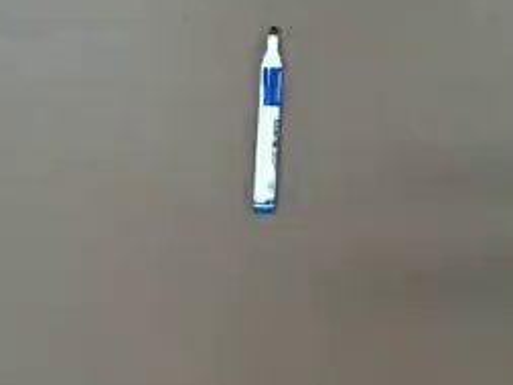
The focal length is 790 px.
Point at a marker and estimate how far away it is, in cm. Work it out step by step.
Pixel: (272, 65)
Edges: (263, 214), (274, 29)
Span in pixels = √((274 - 263)² + (214 - 29)²) = 185 px
Actual span ≈ 13.6 cm
Depth = focal length · actual span / span in pixels = 790 · 13.6 / 185 = 58.1 cm
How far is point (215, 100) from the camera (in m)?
0.59
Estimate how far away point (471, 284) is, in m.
0.60
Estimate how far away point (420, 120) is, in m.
0.58
